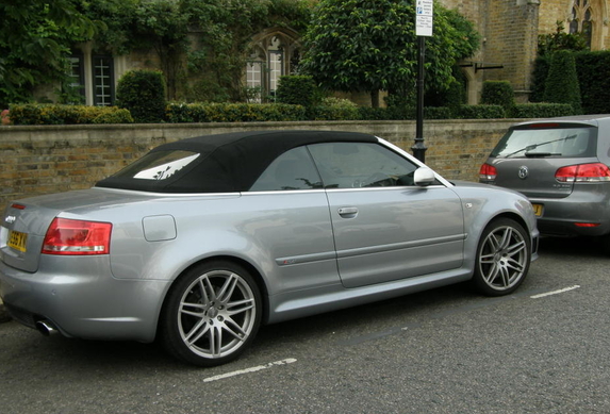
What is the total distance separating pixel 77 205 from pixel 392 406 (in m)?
2.36

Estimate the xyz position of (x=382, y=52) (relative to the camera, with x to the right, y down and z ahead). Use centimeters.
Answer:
(163, -325, 1313)

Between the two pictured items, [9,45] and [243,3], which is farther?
[243,3]

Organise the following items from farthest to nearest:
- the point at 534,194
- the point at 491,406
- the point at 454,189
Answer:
1. the point at 534,194
2. the point at 454,189
3. the point at 491,406

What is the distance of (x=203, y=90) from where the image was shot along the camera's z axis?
15937mm

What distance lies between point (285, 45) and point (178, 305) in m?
14.8

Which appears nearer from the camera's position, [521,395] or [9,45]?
[521,395]

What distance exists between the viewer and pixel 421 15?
9.18 m

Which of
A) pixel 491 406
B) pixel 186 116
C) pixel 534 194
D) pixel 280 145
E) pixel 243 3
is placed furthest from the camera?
pixel 243 3

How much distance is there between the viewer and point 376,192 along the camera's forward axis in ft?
16.6

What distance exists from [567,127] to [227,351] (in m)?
5.41

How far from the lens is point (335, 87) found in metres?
14.1

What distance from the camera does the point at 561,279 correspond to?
257 inches

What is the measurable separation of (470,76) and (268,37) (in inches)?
370

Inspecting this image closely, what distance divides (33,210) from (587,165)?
6.01 m

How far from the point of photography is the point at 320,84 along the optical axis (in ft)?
46.3

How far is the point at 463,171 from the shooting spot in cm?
1261

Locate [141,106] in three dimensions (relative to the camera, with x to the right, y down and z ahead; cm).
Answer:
(-268, -164, 1014)

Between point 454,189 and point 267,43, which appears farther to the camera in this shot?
point 267,43

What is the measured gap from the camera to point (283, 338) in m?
4.80

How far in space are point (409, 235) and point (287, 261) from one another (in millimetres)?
1207

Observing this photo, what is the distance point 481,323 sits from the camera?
5095mm

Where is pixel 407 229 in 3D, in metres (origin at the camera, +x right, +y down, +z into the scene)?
(0.84, 0.18, 5.12)
